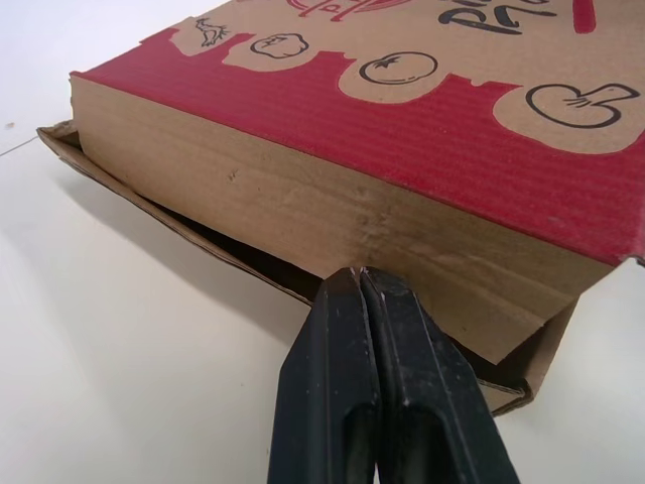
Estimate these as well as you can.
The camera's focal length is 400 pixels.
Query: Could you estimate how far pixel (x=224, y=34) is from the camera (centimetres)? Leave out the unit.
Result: 15.9
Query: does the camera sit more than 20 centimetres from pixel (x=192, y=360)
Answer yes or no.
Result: no
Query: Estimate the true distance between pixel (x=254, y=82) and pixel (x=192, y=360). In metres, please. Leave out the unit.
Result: 0.093
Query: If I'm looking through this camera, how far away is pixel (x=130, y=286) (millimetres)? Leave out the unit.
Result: 146
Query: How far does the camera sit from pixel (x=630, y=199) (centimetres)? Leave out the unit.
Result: 7.2
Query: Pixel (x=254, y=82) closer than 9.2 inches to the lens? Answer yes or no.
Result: yes
